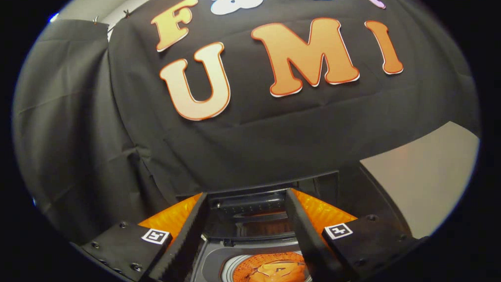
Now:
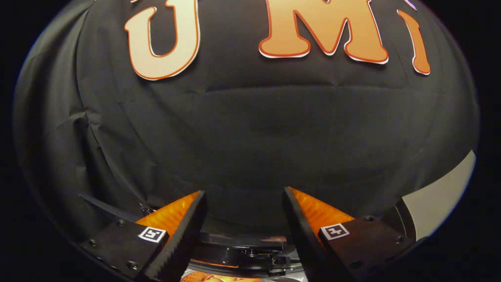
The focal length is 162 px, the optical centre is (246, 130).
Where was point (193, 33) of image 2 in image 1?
[224, 84]
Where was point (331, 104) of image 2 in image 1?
[325, 119]
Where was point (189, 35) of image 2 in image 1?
[222, 86]
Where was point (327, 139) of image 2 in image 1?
[328, 143]
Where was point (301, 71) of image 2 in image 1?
[300, 101]
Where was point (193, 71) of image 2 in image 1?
[228, 112]
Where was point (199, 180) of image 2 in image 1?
[240, 190]
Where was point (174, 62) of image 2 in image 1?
[213, 106]
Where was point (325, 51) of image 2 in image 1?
[312, 84]
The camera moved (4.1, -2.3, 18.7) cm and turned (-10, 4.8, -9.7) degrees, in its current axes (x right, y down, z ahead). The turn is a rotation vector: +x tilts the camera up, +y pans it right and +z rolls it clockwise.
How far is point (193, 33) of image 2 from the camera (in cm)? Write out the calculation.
Same point in image 1: (224, 84)
Lens distortion: too large to triangulate
Depth by eye ≈ 31.2 cm
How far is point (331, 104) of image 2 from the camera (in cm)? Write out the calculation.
Same point in image 1: (325, 119)
Lens distortion: too large to triangulate
Depth by eye ≈ 33.7 cm
